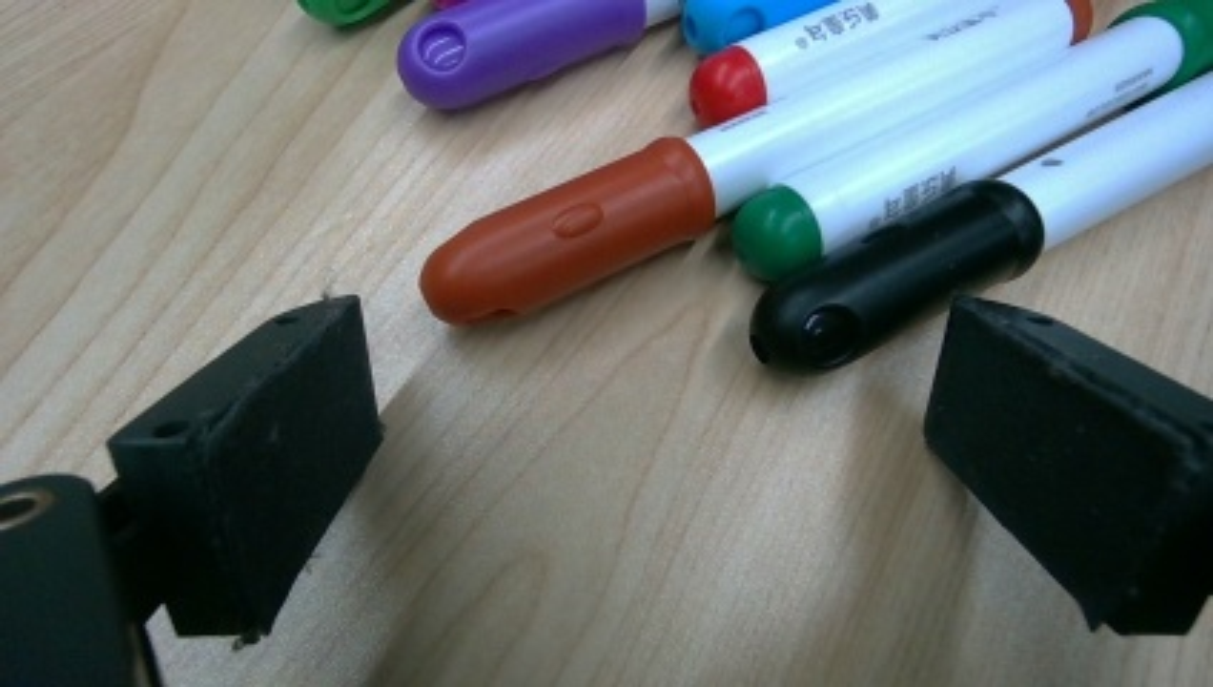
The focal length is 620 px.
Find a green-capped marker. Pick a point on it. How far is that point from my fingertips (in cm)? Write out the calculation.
Where the fingertips would meet: pixel (662, 379), depth ≈ 11.2 cm
Green-capped marker: pixel (776, 233), depth ≈ 9.6 cm
Forward = object depth - fingertip depth = 9.6 - 11.2 = -1.6 cm
Right of the fingertips ≈ 1.6 cm
Down from the fingertips ≈ -2.4 cm
Total distance = √(forward² + right² + down²) = √((-1.6)² + 1.6² + (-2.4)²) = 3.3 cm
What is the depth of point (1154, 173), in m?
0.102
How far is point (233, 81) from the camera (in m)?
0.125
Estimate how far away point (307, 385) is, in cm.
7.1
